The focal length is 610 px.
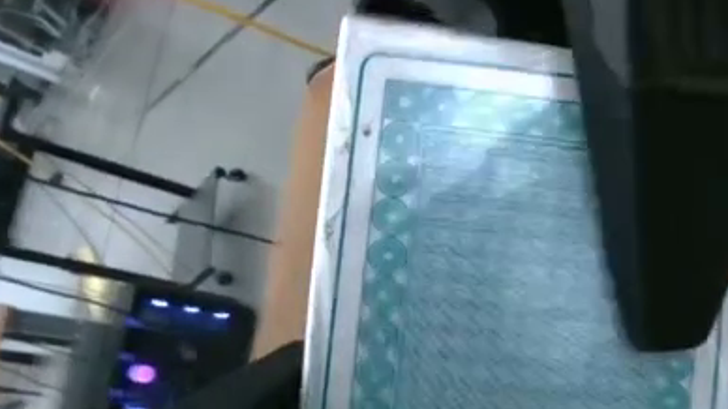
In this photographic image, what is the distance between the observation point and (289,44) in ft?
9.535

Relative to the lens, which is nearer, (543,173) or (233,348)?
(543,173)

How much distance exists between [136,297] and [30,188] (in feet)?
2.359

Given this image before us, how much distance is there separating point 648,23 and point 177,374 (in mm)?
2295

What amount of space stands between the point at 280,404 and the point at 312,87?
0.363m

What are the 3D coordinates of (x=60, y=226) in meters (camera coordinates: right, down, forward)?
(-1.189, 0.093, 2.570)

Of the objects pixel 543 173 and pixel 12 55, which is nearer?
pixel 543 173

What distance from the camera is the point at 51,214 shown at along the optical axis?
2568 millimetres

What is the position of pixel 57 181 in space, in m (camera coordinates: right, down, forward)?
(-1.227, -0.087, 2.638)

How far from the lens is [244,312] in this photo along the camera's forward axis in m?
2.320

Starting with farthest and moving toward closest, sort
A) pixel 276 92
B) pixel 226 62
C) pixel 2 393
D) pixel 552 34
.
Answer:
pixel 226 62
pixel 276 92
pixel 2 393
pixel 552 34

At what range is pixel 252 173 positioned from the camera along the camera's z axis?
9.129 ft

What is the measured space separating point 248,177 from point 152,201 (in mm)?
595

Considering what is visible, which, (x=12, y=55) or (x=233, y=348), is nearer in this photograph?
(x=233, y=348)

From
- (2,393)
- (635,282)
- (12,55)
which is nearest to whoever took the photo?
(635,282)

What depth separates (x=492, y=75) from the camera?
0.257 feet

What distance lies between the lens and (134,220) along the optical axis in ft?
9.956

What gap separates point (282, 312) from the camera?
388 millimetres

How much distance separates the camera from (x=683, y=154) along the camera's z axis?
0.067 meters

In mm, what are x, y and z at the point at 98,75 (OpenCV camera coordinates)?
(-1949, -942, 4878)

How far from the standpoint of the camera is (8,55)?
179.67 inches

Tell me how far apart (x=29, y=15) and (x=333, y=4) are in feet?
9.563
